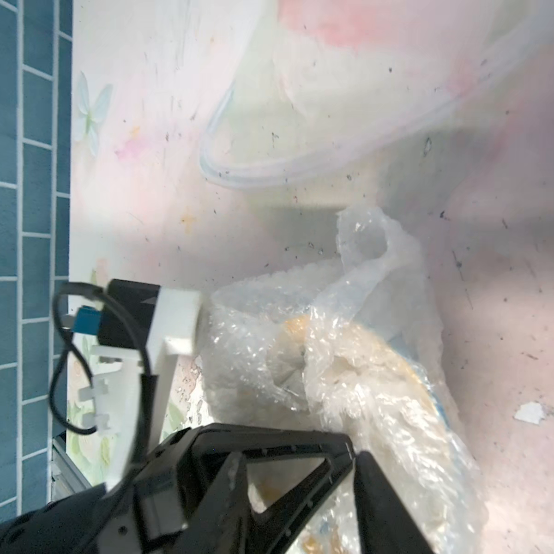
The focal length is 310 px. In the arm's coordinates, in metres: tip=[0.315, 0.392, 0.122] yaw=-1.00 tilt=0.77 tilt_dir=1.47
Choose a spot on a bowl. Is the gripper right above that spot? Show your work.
Bowl: at (371, 370)
Spot straight below the gripper: (402, 373)
Gap right in the image ≈ 0.005 m (measured parallel to the ground, though from here the point appears left of the landing spot)
Gap up in the image ≈ 0.015 m
Image right, in the arm's axes = (cos(yaw), sin(yaw)) = (cos(-1.00), sin(-1.00)) = (0.540, -0.841)
Image up, in the arm's axes = (-sin(yaw), cos(yaw)) = (0.841, 0.540)
Move = gap right * image right + gap up * image up = 0.005 * (0.540, -0.841) + 0.015 * (0.841, 0.540) = (0.015, 0.004) m
Target = tip + move = (0.315, 0.392) + (0.015, 0.004) = (0.330, 0.396) m
Distance to move = sqrt(0.015^2 + 0.004^2) = 0.016 m
Lined up (within 0.02 m)? 0.016 < 0.02, so yes
